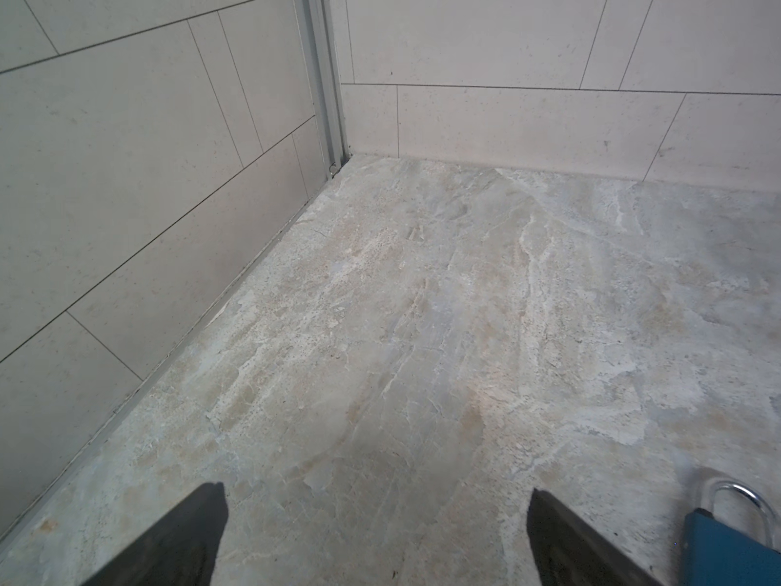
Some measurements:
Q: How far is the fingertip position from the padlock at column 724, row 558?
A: 6.7 in
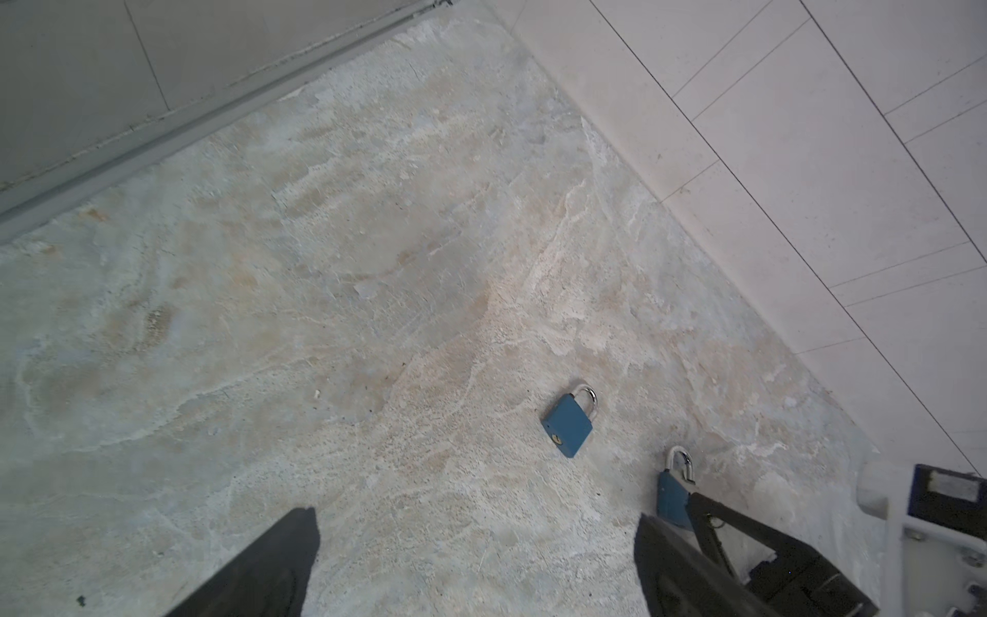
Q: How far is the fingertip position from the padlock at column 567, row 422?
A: 8.5 in
